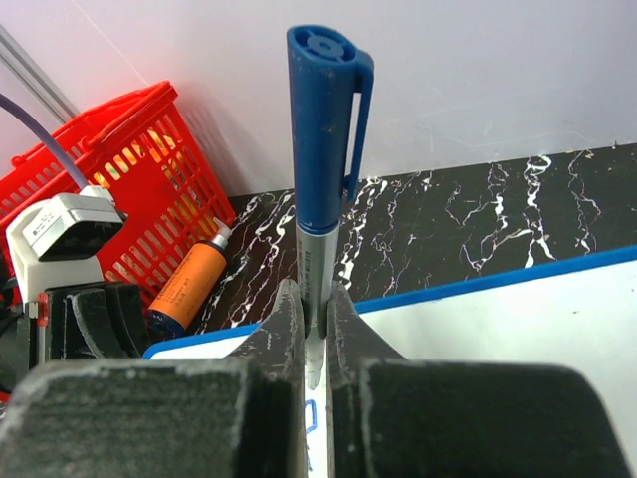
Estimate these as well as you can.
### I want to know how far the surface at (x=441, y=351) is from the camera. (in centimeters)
Approximately 18.1cm.

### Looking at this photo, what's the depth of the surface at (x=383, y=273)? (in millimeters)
Close to 444mm.

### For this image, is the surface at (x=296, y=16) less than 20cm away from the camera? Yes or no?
no

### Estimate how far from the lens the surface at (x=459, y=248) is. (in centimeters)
Close to 42.0cm.

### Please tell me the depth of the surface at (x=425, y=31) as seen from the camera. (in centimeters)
Approximately 40.7cm.

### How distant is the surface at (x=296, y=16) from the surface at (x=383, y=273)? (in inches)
Around 12.2in, point to point.

